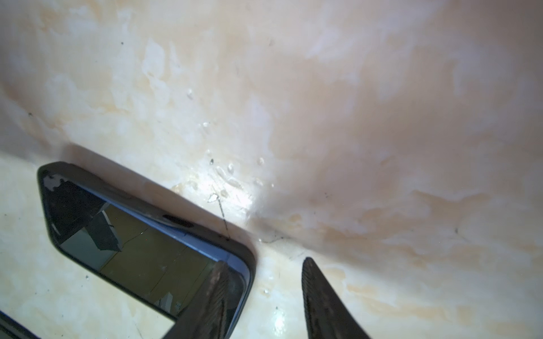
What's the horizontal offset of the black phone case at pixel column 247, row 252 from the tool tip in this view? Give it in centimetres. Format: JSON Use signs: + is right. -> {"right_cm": -0.9}
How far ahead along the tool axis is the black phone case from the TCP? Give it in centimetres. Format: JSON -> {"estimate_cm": 1.7}
